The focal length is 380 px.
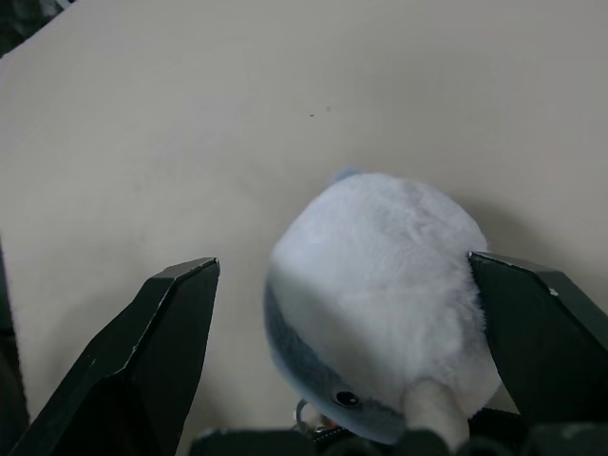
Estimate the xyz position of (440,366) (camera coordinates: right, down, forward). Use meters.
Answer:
(0.030, 0.030, 0.079)

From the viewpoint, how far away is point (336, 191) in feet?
0.345

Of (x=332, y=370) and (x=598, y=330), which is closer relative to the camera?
(x=598, y=330)

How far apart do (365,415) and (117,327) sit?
0.056m

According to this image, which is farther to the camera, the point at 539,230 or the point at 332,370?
the point at 539,230

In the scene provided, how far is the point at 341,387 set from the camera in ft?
0.280

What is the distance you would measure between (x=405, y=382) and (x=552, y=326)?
30 mm

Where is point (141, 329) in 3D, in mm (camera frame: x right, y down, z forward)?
(-27, 18, 65)

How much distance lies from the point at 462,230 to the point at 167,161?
0.191m

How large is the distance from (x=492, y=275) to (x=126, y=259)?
0.620ft

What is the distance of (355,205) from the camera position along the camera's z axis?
0.325 ft

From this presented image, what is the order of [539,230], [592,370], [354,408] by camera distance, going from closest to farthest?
[592,370] → [354,408] → [539,230]

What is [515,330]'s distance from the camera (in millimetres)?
81

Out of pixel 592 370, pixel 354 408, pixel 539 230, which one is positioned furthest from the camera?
pixel 539 230

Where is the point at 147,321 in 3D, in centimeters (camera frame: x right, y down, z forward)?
(-2.7, 1.7, 6.6)

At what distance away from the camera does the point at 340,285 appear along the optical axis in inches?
3.47

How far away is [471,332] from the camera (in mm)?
84

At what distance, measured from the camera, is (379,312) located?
3.30 inches

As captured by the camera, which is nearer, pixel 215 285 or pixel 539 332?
pixel 539 332

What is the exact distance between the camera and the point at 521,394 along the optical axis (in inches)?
3.11

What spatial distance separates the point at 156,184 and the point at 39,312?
104 millimetres

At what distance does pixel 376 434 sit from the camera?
3.25 inches

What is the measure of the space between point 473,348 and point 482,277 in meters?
0.018
